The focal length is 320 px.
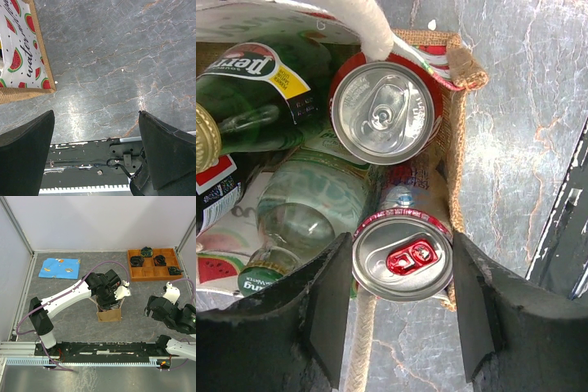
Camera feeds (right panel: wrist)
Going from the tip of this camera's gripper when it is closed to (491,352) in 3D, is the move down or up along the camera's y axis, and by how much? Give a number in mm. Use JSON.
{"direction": "down", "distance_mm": 19}

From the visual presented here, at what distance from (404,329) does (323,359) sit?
1.097 ft

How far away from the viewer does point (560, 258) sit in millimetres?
337

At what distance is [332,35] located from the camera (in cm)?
22.5

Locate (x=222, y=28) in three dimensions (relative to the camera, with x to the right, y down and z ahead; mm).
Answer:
(-94, -93, 180)

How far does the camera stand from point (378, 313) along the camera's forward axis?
1.264ft

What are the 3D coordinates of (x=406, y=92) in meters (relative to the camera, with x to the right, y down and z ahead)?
(0.008, -0.051, 0.158)

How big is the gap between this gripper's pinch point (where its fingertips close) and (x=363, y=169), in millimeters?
59

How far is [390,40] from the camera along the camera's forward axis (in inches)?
4.58

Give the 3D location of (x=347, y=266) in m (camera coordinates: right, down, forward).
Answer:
(-0.017, 0.027, 0.122)

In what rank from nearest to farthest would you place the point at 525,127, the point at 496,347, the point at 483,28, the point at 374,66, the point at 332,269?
the point at 496,347, the point at 332,269, the point at 374,66, the point at 483,28, the point at 525,127

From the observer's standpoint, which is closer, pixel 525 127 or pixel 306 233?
pixel 306 233

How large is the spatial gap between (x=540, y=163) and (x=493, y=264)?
0.227 meters

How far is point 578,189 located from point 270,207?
11.00 inches

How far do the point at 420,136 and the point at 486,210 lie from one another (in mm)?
175

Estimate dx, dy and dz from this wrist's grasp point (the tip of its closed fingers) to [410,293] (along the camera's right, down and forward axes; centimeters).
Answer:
(0.4, 2.7, 0.2)

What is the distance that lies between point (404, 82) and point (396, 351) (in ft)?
1.196

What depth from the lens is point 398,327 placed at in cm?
39.5

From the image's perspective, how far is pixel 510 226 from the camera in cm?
32.4

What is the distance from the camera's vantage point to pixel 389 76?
15.6 centimetres

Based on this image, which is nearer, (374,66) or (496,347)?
(496,347)

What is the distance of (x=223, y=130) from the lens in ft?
0.418

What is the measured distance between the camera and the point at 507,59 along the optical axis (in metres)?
0.255

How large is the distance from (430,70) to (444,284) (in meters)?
0.095

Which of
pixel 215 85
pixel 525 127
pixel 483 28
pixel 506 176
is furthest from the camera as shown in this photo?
pixel 506 176

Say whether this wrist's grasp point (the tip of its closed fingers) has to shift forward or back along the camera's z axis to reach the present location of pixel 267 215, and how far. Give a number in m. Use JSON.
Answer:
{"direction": "forward", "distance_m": 0.021}

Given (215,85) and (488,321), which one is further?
(215,85)
